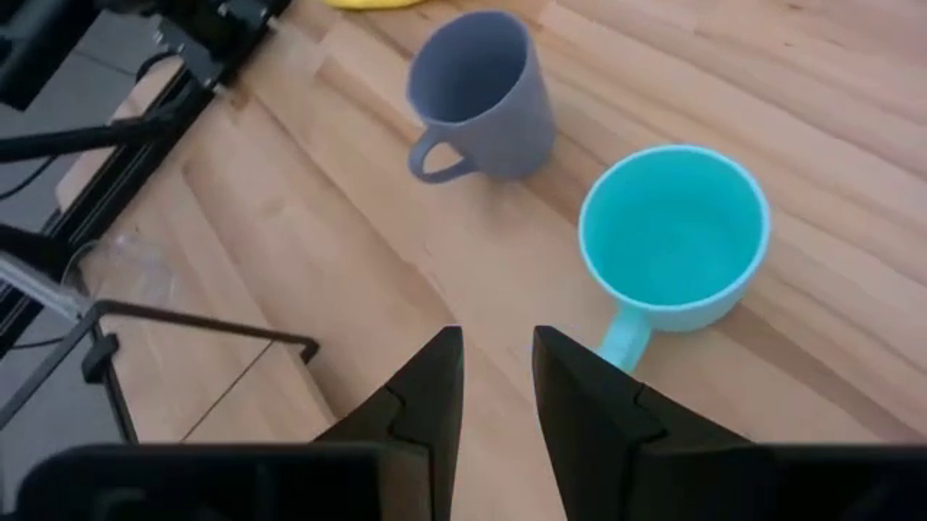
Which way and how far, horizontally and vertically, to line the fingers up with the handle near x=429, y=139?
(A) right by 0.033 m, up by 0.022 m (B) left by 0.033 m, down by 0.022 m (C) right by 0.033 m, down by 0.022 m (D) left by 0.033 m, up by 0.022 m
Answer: (D) left by 0.033 m, up by 0.022 m
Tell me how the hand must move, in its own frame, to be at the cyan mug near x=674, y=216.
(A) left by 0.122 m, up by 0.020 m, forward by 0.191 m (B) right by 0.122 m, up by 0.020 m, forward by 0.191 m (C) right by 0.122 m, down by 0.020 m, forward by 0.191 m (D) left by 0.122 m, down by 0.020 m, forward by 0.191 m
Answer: (C) right by 0.122 m, down by 0.020 m, forward by 0.191 m
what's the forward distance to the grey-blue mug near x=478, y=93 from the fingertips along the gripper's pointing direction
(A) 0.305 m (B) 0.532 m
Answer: (A) 0.305 m
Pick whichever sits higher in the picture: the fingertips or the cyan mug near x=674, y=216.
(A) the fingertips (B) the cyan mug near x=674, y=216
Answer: (B) the cyan mug near x=674, y=216
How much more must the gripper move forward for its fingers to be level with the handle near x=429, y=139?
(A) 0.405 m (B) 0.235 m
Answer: (B) 0.235 m
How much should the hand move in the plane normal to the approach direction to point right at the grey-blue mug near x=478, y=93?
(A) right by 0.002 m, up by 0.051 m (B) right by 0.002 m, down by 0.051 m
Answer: (A) right by 0.002 m, up by 0.051 m
